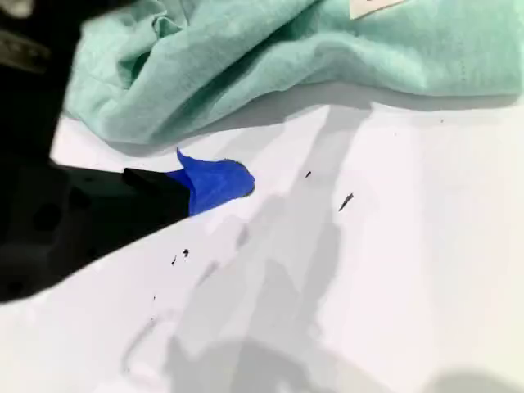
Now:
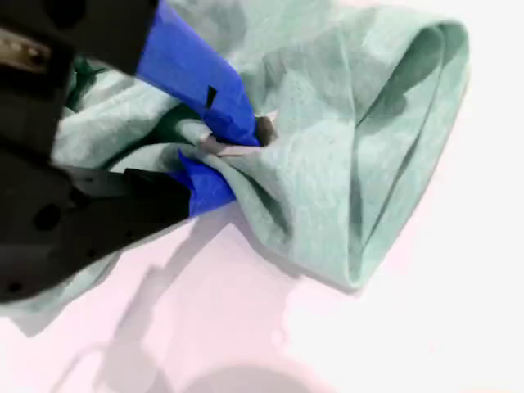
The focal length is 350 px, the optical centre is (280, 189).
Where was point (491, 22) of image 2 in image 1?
out of view
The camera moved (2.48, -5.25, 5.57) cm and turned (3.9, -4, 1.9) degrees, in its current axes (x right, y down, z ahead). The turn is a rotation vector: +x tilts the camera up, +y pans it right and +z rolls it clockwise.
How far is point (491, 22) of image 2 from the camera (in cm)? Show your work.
Match in image 1: out of view, so can't triangulate
Estimated depth ≈ 13.3 cm
